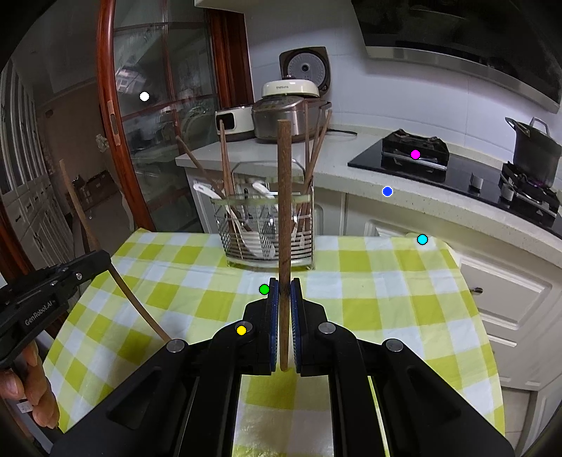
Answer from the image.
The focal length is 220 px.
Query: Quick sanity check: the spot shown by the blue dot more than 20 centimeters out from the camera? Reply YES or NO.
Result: YES.
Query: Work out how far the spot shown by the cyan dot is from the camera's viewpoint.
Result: 40.0 centimeters.
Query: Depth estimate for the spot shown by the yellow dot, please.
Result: 7.7 centimeters.
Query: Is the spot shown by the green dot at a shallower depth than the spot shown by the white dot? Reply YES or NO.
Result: YES.
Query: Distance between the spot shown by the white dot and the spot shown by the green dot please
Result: 105.0 centimeters.
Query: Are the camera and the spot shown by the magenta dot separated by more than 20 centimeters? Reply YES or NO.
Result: YES.
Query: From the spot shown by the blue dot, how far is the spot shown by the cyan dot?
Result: 13.2 centimeters.
